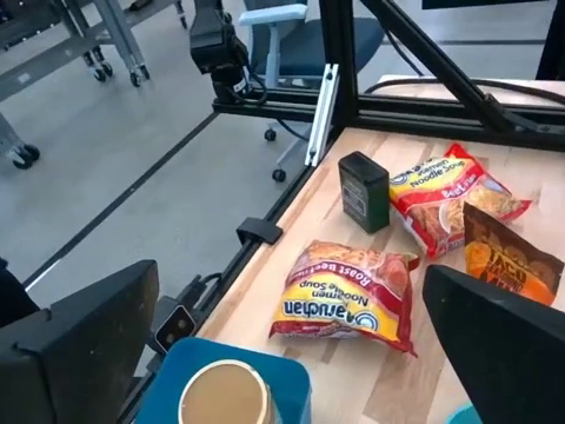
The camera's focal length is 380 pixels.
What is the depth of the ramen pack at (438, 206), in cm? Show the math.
Actual size: about 10.9 cm
Edge pixels: (405, 225), (491, 177)
Size in the image = sqrt((491 - 405)^2 + (225 - 177)^2) = 98 px
Distance from the camera = focal length * actual size / size in the image = 380 * 10.9 / 98 = 42.3 cm
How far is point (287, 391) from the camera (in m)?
0.290
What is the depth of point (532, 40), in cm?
238.1
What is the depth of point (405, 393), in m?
0.322
